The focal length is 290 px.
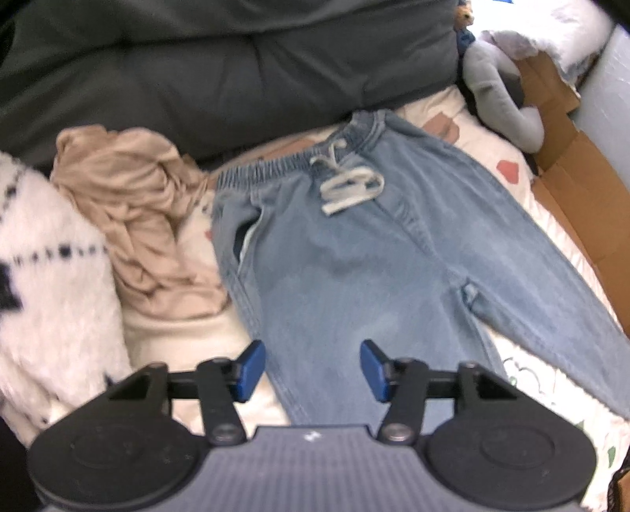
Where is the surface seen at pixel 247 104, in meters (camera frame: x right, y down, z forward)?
(-0.097, -0.242, 0.361)

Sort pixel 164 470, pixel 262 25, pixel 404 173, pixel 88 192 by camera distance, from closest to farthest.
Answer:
pixel 164 470 → pixel 88 192 → pixel 262 25 → pixel 404 173

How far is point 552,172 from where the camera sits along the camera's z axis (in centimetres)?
58.3

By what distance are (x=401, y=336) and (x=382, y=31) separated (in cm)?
48.4

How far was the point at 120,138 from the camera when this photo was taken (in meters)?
0.246

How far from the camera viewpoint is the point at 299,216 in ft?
1.160

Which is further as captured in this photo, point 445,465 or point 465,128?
point 465,128

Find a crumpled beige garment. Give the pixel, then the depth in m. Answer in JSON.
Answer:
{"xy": [138, 213], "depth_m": 0.275}

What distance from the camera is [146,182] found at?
282 mm

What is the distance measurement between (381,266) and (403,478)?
311 millimetres

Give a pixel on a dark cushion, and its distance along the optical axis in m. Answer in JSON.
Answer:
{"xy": [221, 67], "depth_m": 0.297}

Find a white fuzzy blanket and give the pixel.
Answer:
[43,276]

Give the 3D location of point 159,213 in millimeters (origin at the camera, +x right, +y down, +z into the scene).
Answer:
(-182, -69, 301)

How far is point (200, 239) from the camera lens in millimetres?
340

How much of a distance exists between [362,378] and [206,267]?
21.1cm

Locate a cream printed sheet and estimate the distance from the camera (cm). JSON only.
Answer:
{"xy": [551, 378], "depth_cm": 29.6}

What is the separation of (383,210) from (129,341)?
35.3cm

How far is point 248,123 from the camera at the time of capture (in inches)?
15.36

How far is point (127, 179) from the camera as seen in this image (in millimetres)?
262

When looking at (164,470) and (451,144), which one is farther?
(451,144)

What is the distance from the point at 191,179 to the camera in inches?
13.91
